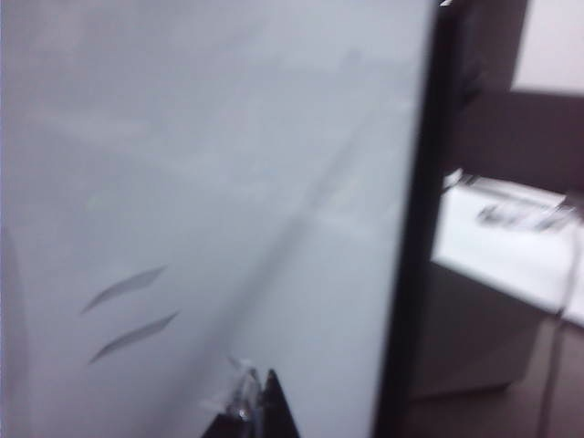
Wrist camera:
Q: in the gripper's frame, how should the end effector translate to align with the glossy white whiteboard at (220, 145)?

0.031m to the left, 0.013m up

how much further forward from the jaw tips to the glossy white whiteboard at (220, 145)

roughly 0.129m

